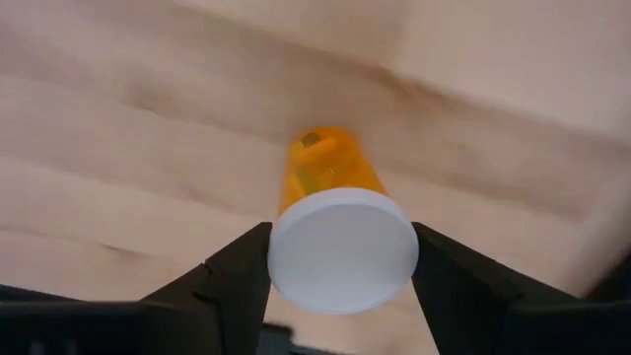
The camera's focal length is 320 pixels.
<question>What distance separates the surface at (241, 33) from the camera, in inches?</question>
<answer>~5 in</answer>
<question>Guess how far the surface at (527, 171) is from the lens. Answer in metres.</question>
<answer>~0.16 m</answer>
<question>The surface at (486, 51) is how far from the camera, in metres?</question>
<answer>~0.13 m</answer>
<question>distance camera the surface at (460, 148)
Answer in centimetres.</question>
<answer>~15 cm</answer>
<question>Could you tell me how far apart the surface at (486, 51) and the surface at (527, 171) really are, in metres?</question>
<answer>~0.06 m</answer>
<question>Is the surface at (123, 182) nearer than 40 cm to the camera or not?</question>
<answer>yes</answer>
